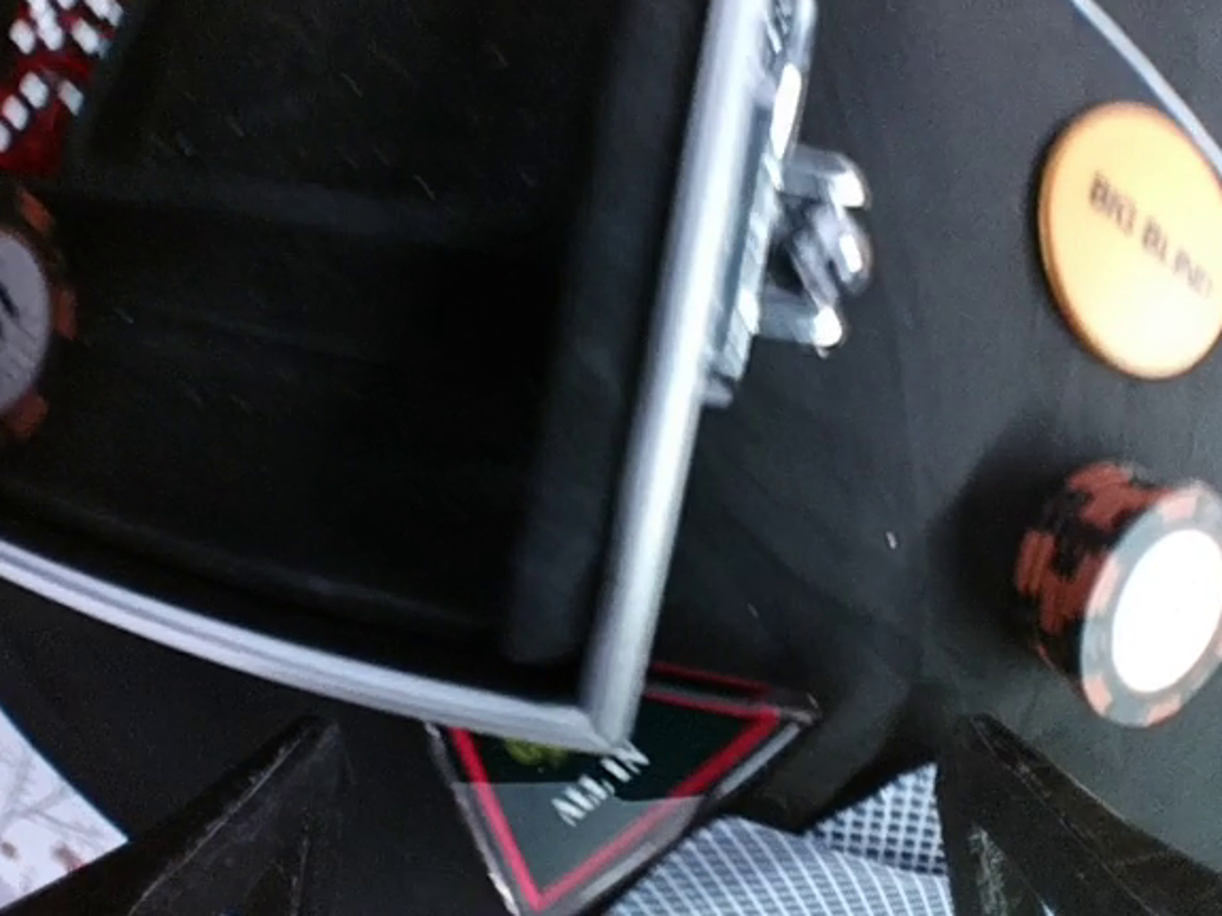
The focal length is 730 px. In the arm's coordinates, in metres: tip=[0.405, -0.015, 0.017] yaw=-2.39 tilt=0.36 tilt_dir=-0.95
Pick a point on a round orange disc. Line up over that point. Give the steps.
Round orange disc: at (1138, 222)
Going straight down, the gripper lands at: (640, 724)
Offset right in the picture ≈ 0.089 m
Offset up in the picture ≈ 0.082 m
Picture right, in the arm's axes = (cos(yaw), sin(yaw)) = (cos(-2.39), sin(-2.39)) = (-0.731, -0.683)
Picture up, in the arm's axes = (-sin(yaw), cos(yaw)) = (0.683, -0.731)
Move = offset right × picture right + offset up × picture up = 0.089 × (-0.731, -0.683) + 0.082 × (0.683, -0.731) = (-0.009, -0.121) m
New position = tip + move = (0.405, -0.015) + (-0.009, -0.121) = (0.396, -0.136) m
Distance to move = √((-0.009)² + (-0.121)²) = 0.121 m
Lined up to begin with (within 0.02 m)? 0.121 ≥ 0.02, so no
